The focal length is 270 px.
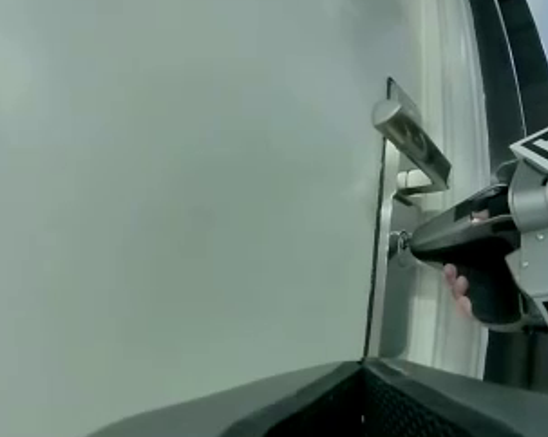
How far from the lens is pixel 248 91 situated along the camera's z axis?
0.182m

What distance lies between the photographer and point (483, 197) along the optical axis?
0.174 metres

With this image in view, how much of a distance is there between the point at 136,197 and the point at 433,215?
295 mm

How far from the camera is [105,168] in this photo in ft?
0.441

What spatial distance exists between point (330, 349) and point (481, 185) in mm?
336

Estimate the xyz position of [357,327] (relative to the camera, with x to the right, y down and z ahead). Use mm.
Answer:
(70, 98, 224)

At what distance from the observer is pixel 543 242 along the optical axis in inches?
4.45

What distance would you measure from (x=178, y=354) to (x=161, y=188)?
0.293 ft

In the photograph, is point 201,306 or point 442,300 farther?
point 442,300

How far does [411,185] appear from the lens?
0.253 meters

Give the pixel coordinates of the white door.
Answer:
[103, 132]

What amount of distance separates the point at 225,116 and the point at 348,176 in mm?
116

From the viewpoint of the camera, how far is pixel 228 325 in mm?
163

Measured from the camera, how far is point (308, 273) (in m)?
0.200

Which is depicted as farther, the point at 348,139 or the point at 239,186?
the point at 348,139

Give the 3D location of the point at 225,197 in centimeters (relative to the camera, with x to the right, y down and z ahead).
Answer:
(-2.9, -1.2, 16.9)

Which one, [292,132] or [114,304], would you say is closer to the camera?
[114,304]

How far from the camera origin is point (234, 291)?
167 millimetres
